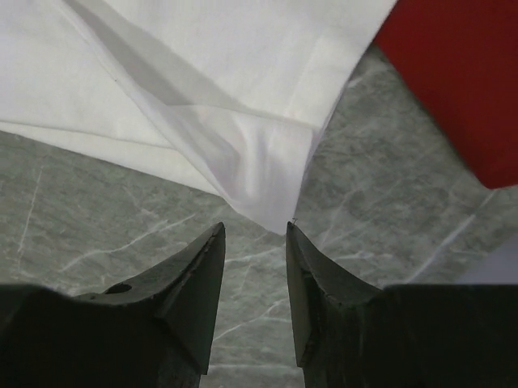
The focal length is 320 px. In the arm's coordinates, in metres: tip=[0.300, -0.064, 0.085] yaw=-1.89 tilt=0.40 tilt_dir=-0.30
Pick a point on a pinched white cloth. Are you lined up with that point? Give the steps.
Pinched white cloth: pixel (211, 96)
Going straight down, the gripper lands at: (258, 182)
Error right in the image ≈ -0.029 m
Error up in the image ≈ 0.048 m
Image right, in the arm's axes = (cos(yaw), sin(yaw)) = (cos(-1.89), sin(-1.89)) = (-0.314, -0.949)
Image up, in the arm's axes = (-sin(yaw), cos(yaw)) = (0.949, -0.314)
Move = error right × image right + error up × image up = -0.029 × (-0.314, -0.949) + 0.048 × (0.949, -0.314) = (0.055, 0.012) m
Target = tip + move = (0.300, -0.064) + (0.055, 0.012) = (0.355, -0.052) m
Distance to move = √(0.055² + 0.012²) = 0.056 m
Lined up (within 0.02 m)? 0.056 ≥ 0.02, so no
